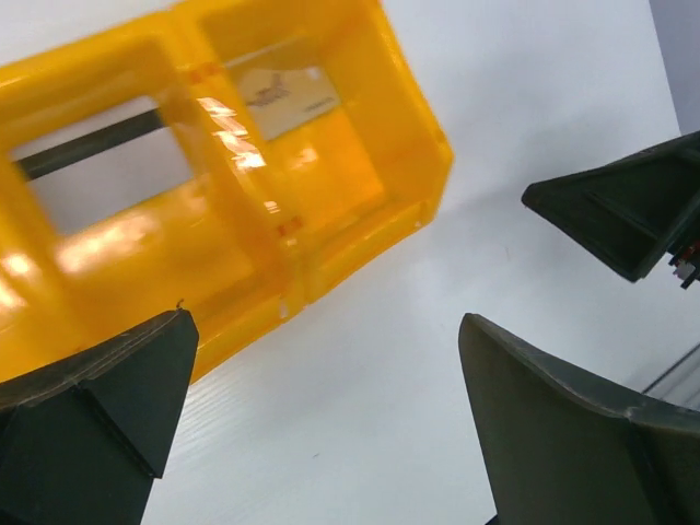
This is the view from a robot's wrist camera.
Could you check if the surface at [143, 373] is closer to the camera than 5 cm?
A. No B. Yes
A. No
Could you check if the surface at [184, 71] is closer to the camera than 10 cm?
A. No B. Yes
A. No
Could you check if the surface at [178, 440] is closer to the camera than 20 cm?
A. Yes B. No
B. No
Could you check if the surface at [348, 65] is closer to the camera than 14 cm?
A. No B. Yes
A. No
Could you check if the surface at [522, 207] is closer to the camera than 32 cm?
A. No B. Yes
A. No
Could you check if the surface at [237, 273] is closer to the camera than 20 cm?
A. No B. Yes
A. No
